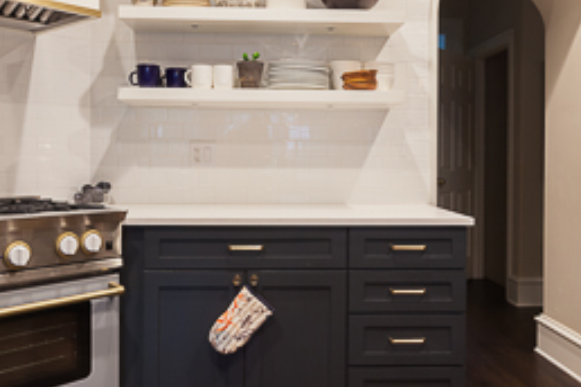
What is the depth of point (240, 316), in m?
2.443
